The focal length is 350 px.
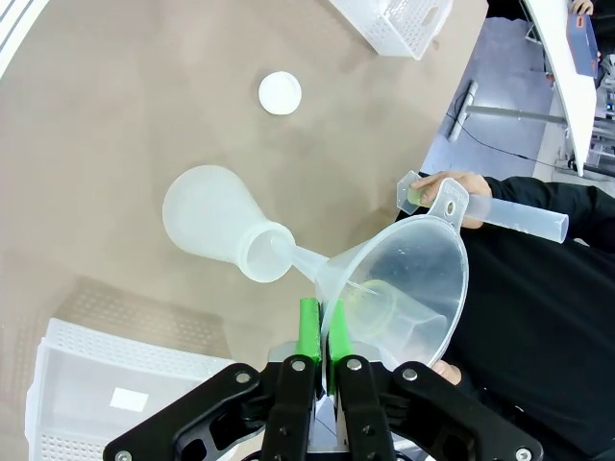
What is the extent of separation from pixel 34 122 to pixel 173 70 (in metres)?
0.162

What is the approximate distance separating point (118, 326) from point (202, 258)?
135mm

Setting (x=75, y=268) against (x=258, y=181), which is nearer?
(x=75, y=268)

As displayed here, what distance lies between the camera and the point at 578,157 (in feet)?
4.178

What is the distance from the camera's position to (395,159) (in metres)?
0.547

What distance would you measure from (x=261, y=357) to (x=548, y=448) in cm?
49.4

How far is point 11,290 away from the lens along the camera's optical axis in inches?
10.97

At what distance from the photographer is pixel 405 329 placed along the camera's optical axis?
0.188 meters

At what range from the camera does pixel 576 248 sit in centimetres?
45.0

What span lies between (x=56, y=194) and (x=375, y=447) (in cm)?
36.8

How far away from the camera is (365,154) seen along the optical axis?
1.661 feet

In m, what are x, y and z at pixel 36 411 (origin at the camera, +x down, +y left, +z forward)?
(0.235, 0.364, 0.312)

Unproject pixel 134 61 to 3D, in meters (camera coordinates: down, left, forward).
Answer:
(-0.181, 0.184, 0.300)

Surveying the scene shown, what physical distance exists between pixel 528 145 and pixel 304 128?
3.123 metres

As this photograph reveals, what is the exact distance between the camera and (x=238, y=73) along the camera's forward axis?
1.210 feet

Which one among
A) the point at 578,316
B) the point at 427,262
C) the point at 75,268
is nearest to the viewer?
the point at 427,262

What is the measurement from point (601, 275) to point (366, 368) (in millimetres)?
530

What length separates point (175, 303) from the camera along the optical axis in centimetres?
40.2

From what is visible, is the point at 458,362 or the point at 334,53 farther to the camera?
the point at 458,362

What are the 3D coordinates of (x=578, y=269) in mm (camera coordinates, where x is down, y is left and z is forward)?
(54, -419, 423)

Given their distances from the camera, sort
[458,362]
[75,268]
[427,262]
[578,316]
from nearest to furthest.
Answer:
[427,262] → [75,268] → [578,316] → [458,362]

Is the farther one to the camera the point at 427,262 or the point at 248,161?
the point at 248,161

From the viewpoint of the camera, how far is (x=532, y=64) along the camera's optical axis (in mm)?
2430
